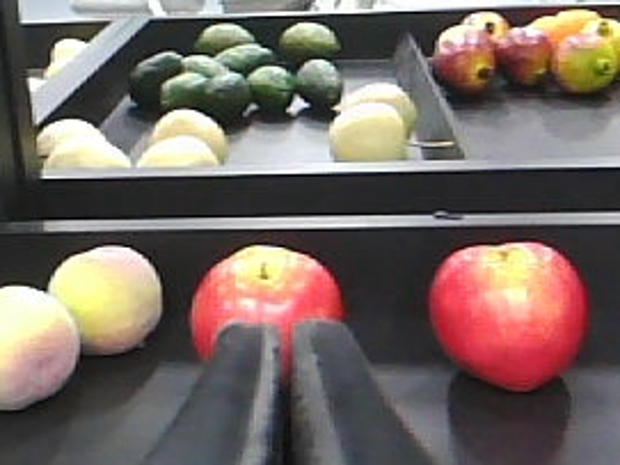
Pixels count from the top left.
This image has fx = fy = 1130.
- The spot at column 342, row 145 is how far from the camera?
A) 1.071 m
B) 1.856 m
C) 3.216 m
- A)
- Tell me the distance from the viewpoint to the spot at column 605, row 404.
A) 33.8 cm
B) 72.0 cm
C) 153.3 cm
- B)
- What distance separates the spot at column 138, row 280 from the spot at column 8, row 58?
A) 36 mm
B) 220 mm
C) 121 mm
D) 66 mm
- B)
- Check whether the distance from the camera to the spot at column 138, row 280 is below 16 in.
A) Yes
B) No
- B)
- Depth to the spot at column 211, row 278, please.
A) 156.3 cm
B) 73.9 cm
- B)
